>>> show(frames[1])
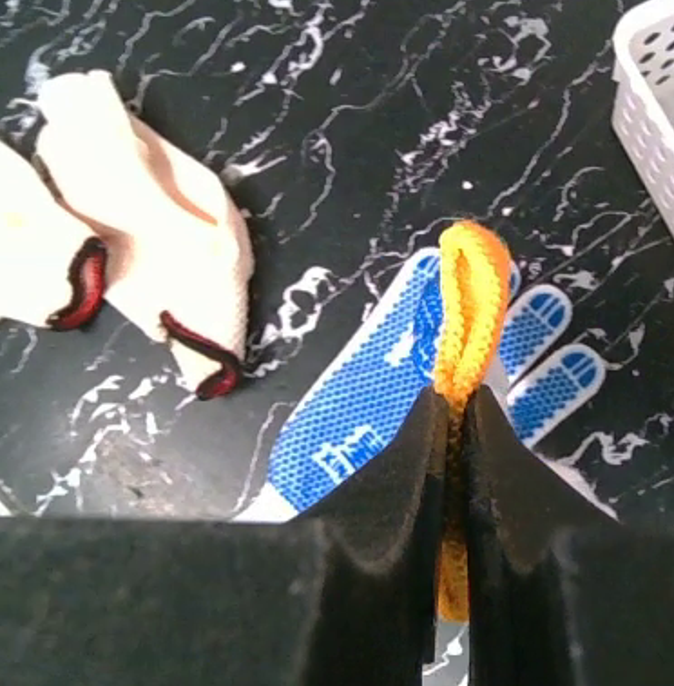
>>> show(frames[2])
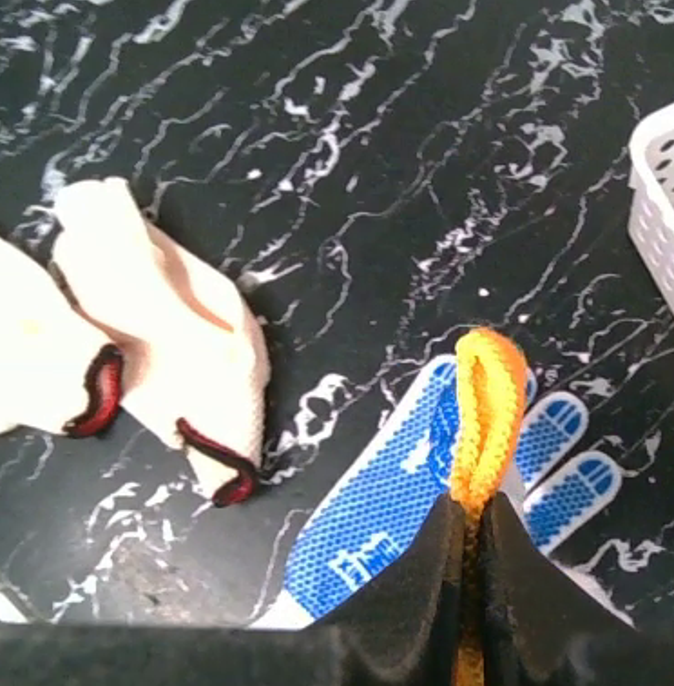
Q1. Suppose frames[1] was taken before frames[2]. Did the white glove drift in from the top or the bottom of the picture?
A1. the top

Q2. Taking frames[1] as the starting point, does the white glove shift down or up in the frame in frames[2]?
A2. down

